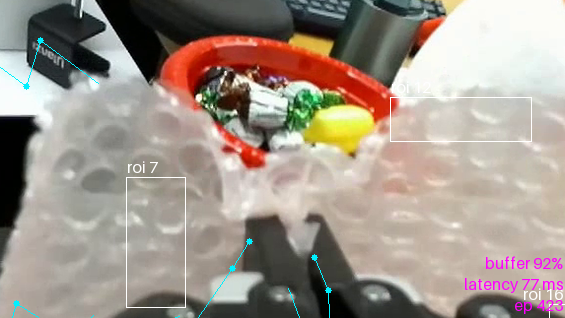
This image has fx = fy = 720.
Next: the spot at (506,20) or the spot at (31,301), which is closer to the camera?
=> the spot at (31,301)
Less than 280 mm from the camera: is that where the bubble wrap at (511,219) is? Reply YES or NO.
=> YES
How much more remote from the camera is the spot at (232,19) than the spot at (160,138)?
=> 608 mm
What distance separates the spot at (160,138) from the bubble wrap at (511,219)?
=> 87 mm
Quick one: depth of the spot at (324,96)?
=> 482 mm
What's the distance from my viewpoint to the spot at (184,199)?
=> 173 mm
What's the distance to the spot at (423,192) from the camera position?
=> 184 mm
